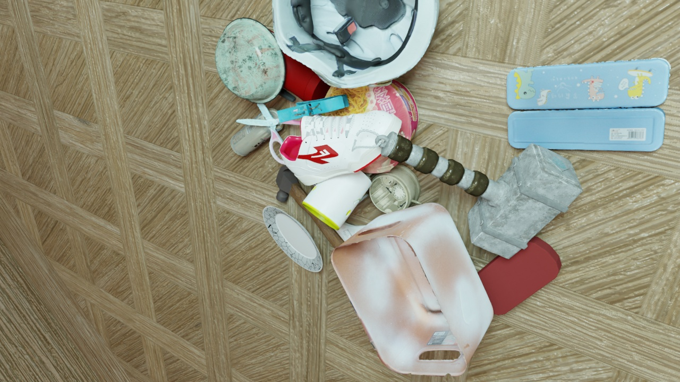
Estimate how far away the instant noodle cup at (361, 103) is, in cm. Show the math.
Opposite edges: (324, 114), (418, 114)
Real size ≈ 16.7 cm
Size in pixels = 418 − 324 = 94 px
Focal length ≈ 490 px
Distance = focal length × real size / size in pixels = 490 × 16.7 / 94 = 87.1 cm
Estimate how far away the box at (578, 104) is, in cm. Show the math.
Opposite edges: (507, 99), (666, 99)
Real size ≈ 22.8 cm
Size in pixels = 666 − 507 = 159 px
Distance = focal length × real size / size in pixels = 490 × 22.8 / 159 = 70.3 cm
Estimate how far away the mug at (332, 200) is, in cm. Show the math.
Opposite edges: (360, 171), (322, 221)
Real size ≈ 11.4 cm
Size in pixels = √((360 − 322)² + (221 − 171)²) = 63 px
Distance = focal length × real size / size in pixels = 490 × 11.4 / 63 = 88.7 cm
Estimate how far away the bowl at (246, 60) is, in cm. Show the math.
Opposite edges: (251, 18), (251, 101)
Real size ≈ 15.2 cm
Size in pixels = 101 − 18 = 83 px
Distance = focal length × real size / size in pixels = 490 × 15.2 / 83 = 89.7 cm
